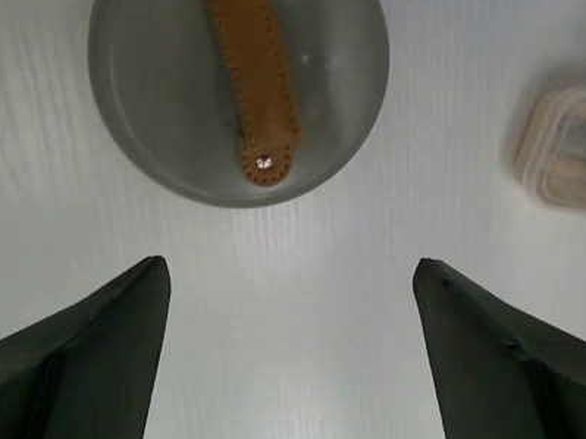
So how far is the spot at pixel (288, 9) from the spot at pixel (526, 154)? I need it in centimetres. 12.1 cm.
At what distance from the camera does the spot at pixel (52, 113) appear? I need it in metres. 0.212 m.
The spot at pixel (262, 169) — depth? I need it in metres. 0.206 m.
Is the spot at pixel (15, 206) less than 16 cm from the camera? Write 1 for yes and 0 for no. 0
